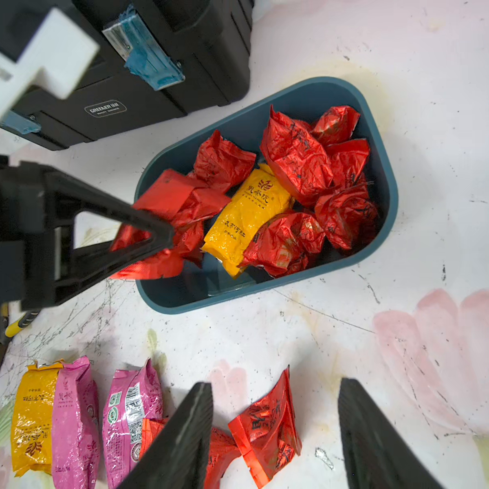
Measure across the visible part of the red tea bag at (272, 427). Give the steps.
True size ≈ 5.6 cm
Opposite edges: (251, 405), (299, 454)
Size in pixels = √((299 − 251)² + (454 − 405)²) = 69 px
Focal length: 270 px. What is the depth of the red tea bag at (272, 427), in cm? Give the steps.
Distance from the camera = focal length × true size ÷ size in pixels = 270 × 5.6 ÷ 69 = 21.9 cm
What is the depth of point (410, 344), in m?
0.228
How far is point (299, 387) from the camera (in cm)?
25.1
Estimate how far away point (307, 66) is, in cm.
33.8
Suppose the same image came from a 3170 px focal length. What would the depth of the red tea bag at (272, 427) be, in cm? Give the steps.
Distance from the camera = focal length × true size ÷ size in pixels = 3170 × 5.6 ÷ 69 = 257.3 cm
